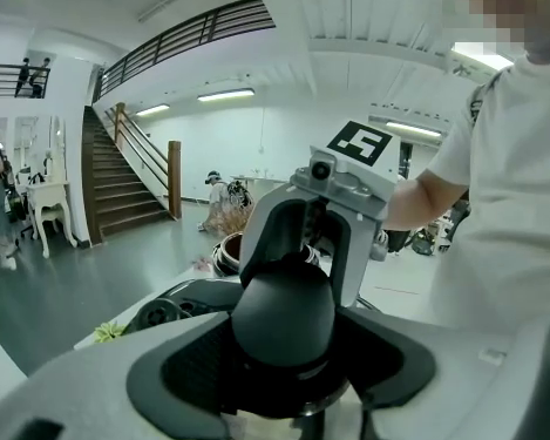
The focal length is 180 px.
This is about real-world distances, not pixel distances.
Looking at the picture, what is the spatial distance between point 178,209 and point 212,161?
1.448 metres

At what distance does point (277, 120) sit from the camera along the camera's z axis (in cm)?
317.9

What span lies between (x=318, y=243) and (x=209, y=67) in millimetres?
3560

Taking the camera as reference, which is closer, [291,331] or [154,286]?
[291,331]

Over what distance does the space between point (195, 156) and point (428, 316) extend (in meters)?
4.963

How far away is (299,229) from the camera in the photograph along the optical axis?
0.636 ft

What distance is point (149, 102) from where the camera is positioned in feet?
11.731

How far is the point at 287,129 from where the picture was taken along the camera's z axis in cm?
316.7

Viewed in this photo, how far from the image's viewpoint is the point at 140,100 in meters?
3.337

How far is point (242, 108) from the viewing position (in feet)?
10.867

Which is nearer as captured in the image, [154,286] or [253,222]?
[253,222]

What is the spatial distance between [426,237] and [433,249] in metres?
0.313

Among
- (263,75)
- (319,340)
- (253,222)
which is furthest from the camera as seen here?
(263,75)

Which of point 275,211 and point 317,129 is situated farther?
point 317,129

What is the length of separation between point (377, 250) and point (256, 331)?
3.066 meters

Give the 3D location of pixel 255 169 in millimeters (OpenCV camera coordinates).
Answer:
(-404, -1028, 3524)

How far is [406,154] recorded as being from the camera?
4.507 meters

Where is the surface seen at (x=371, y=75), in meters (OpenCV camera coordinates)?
(1.461, -2.239, 2.098)

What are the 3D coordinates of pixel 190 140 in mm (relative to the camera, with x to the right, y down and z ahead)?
(-1998, -1906, 3803)

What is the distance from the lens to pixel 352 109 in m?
2.749

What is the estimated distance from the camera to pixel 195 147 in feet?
12.492

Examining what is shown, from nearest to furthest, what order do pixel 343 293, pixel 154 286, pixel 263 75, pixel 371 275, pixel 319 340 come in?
pixel 319 340
pixel 343 293
pixel 154 286
pixel 371 275
pixel 263 75

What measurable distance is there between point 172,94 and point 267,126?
95.60 inches
